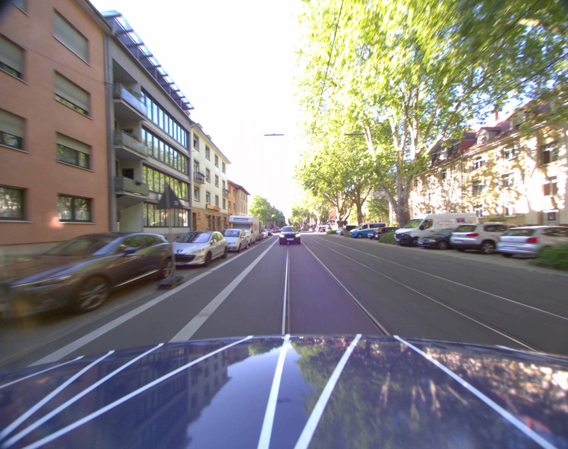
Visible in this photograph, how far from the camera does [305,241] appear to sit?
23903mm

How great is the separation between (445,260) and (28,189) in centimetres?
1914

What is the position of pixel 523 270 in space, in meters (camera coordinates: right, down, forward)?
(8.86, 1.70, 7.55)

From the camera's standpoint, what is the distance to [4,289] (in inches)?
133

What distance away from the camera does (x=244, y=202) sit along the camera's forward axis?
47.3m

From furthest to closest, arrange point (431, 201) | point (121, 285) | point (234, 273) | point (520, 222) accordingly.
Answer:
point (431, 201)
point (520, 222)
point (234, 273)
point (121, 285)

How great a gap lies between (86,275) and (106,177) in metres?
11.5

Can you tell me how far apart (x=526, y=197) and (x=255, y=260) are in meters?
26.3

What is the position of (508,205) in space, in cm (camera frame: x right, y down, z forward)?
(2365, -193, 2169)

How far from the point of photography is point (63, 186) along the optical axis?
407 inches

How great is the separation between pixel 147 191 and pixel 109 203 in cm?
287

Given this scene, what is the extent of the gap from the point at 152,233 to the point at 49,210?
7251 mm

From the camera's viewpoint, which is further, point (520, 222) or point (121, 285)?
point (520, 222)

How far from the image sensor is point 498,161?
22.2m

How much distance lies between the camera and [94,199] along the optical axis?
1189cm

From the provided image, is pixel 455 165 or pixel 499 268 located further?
pixel 455 165

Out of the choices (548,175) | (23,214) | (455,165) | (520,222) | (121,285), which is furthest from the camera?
(455,165)

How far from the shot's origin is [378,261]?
33.4 feet

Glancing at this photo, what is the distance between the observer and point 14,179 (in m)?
8.53

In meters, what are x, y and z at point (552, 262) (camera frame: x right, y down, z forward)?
(9.04, 1.27, 6.88)

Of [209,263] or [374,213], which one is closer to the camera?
[209,263]

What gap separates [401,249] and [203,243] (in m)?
13.7

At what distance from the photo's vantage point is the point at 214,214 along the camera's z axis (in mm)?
30865
